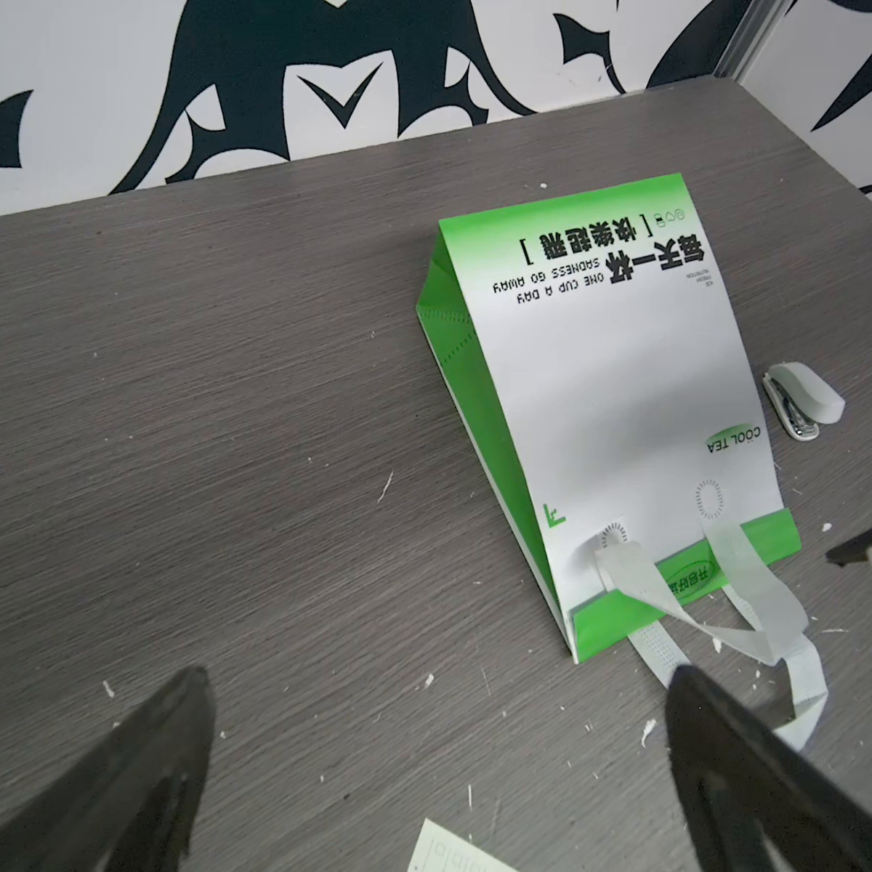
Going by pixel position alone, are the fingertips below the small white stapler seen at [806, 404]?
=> Yes.
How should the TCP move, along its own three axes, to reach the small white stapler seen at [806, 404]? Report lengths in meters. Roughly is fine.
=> 0.30 meters to the right / 0.08 meters down / 0.29 meters forward.
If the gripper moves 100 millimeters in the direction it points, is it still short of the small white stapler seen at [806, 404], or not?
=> Yes.
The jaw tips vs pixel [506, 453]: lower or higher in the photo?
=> Lower.
